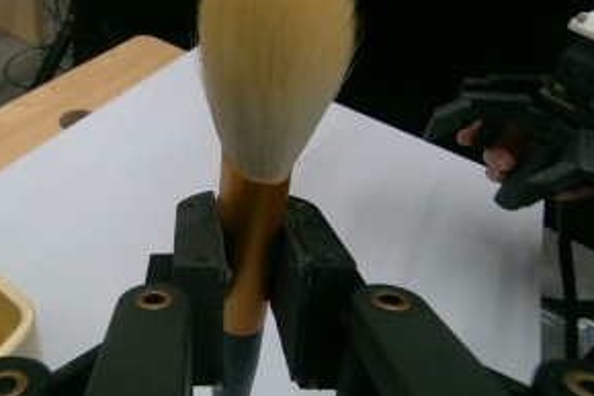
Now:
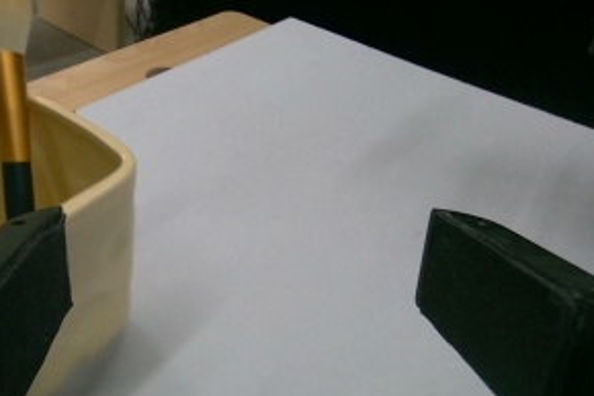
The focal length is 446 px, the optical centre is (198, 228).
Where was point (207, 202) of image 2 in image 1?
[119, 271]
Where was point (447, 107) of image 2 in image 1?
[339, 142]
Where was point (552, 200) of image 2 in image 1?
[419, 234]
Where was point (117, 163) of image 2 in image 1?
[18, 318]
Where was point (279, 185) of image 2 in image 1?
hidden
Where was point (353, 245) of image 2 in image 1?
hidden
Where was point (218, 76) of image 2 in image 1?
[129, 124]
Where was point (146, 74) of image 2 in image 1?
[60, 123]
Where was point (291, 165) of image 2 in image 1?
hidden
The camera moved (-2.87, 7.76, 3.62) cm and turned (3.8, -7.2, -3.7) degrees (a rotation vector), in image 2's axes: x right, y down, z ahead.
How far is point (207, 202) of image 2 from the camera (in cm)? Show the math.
In image 1: (119, 271)
Lens distortion: small
Corrected for the turn = (119, 271) rotated by (-3.8, 7.2, 3.7) degrees = (172, 297)
Shift in y = 297 - 202 = 95 px
Pixels from centre = 297 - 228 = 69 px
Depth = (focal length * move down - pixels from centre * move ahead) / shift = (446 * 7.76 - 69 * 3.62) / 95 = (3460.96 - 249.78) / 95 = 3211.18 / 95 = 33.8 cm
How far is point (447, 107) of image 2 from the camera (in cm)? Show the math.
In image 1: (339, 142)
Lens distortion: small
Corrected for the turn = (339, 142) rotated by (-3.8, 7.2, 3.7) degrees = (406, 180)
Shift in y = 180 - 107 = 73 px
Pixels from centre = 180 - 228 = -48 px
Depth = (focal length * move down - pixels from centre * move ahead) / shift = (446 * 7.76 - (-48) * 3.62) / 73 = (3460.96 - (-173.76)) / 73 = 3634.72 / 73 = 49.8 cm
